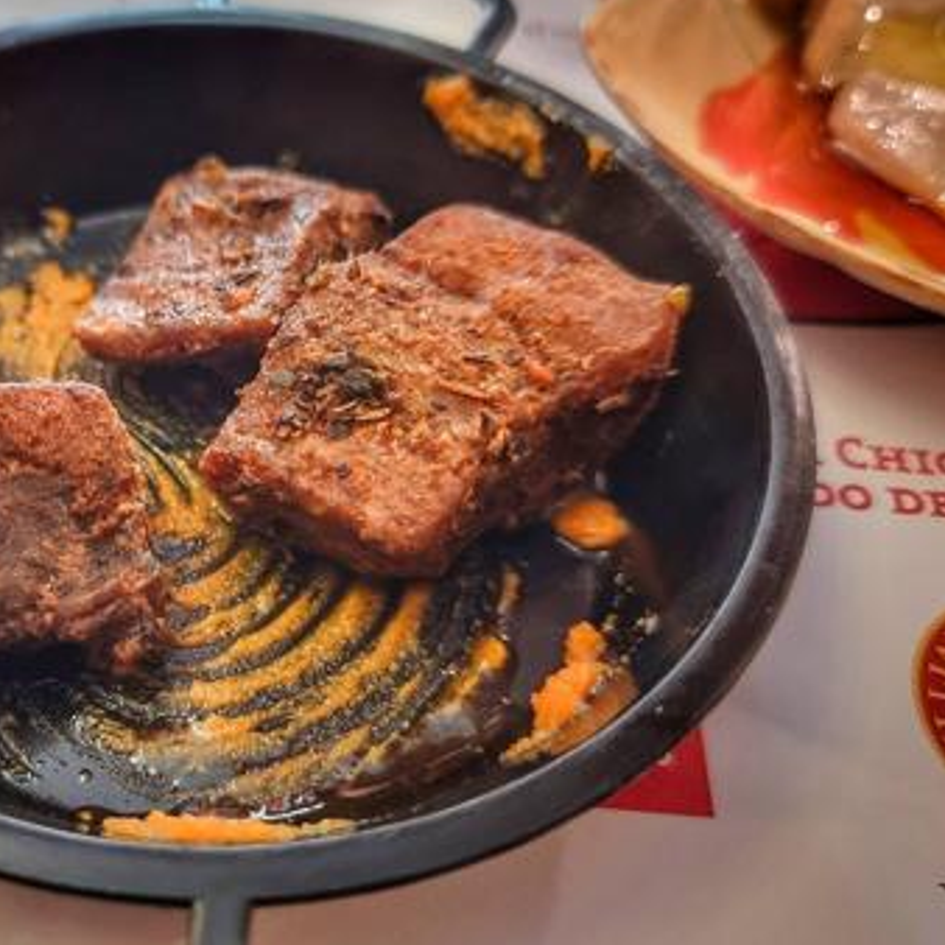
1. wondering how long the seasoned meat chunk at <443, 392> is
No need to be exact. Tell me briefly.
around 5 cm
